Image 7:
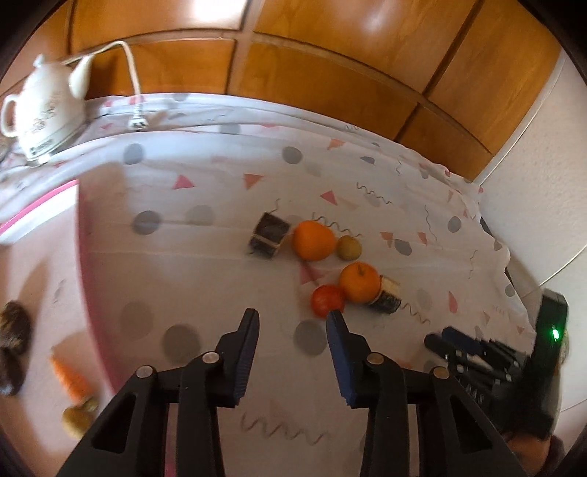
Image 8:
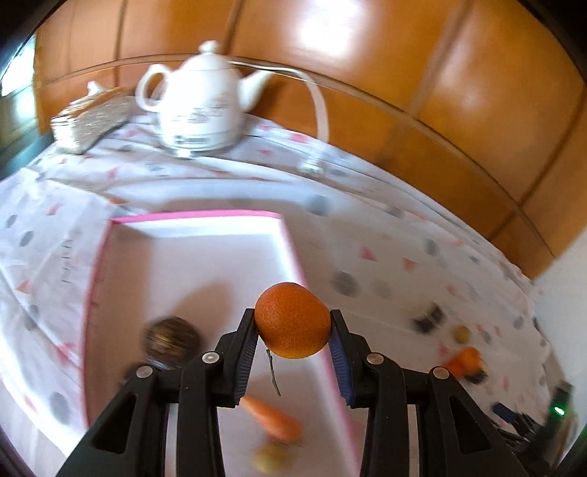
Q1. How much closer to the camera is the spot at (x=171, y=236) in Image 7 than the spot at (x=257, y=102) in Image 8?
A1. 0.19 m.

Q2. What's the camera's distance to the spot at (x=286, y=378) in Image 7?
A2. 0.15 m.

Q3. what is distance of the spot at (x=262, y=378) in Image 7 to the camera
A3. 0.15 m.

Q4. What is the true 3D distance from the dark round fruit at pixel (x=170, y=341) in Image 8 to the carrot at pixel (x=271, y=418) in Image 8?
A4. 0.09 m.

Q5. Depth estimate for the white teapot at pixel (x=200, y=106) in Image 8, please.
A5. 0.26 m.

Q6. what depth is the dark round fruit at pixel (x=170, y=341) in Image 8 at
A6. 0.13 m.

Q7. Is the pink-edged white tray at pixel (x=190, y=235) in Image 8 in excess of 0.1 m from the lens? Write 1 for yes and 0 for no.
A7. 1

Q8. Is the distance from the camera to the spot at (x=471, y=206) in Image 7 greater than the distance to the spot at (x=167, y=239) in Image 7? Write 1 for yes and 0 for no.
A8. 1

